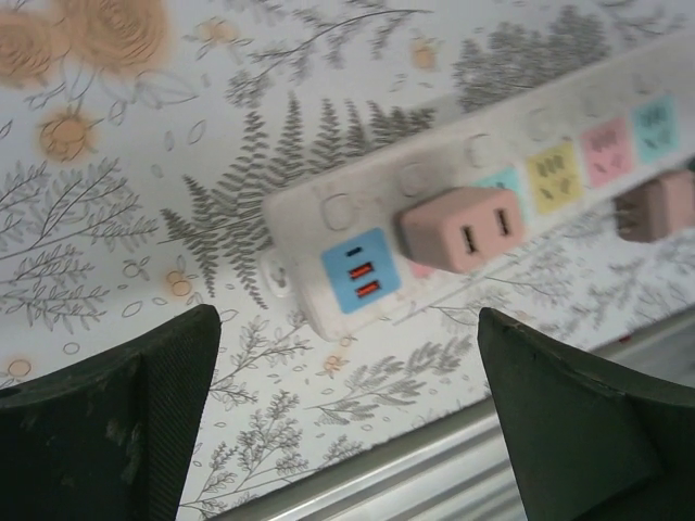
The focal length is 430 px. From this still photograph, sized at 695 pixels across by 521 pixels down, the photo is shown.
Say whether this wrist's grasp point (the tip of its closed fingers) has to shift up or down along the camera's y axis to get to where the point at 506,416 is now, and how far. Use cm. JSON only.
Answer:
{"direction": "down", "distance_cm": 2.5}

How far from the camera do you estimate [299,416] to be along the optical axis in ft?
0.80

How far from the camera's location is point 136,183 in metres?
0.20

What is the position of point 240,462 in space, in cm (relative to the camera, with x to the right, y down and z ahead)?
(-5.7, 11.2, 23.5)

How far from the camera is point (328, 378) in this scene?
0.806ft

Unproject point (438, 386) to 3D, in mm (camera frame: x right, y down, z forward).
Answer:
(61, 80, 271)

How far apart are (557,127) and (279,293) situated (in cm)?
18.0

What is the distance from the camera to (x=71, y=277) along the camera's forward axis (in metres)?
0.20

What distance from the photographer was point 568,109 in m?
0.24

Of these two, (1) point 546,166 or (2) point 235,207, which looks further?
(1) point 546,166

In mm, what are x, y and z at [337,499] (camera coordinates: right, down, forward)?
(-4, 147, 260)

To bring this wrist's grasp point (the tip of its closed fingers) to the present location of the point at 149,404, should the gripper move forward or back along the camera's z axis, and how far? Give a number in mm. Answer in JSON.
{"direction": "back", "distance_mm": 51}

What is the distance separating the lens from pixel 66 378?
83 mm

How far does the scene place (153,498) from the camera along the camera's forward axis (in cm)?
10.1

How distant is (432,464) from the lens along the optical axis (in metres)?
0.28

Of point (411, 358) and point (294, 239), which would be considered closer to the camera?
point (294, 239)

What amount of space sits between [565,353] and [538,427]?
19 millimetres

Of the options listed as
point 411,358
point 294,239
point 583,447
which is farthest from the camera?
point 411,358

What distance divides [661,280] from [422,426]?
22.2 centimetres

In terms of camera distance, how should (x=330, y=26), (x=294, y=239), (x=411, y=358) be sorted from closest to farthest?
1. (x=294, y=239)
2. (x=330, y=26)
3. (x=411, y=358)

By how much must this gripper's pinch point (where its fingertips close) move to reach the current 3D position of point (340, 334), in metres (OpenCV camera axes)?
(-0.003, 0.018, 0.062)

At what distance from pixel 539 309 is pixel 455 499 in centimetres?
14.3

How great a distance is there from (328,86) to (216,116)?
0.06 meters

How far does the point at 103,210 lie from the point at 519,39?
0.25 metres

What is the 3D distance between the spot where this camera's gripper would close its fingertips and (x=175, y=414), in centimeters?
6.3

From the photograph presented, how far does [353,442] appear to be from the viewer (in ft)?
0.84

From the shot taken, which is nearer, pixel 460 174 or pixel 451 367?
pixel 460 174
